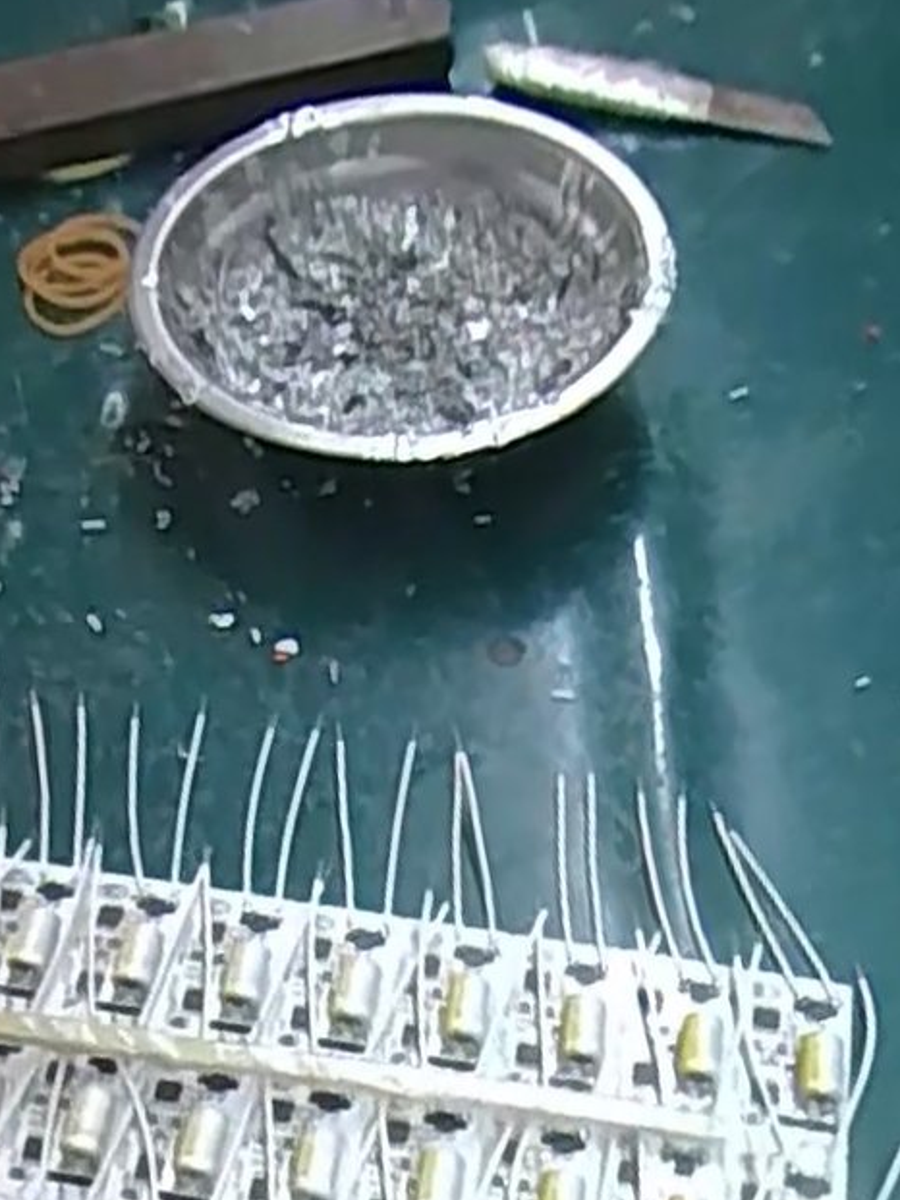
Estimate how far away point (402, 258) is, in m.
0.33
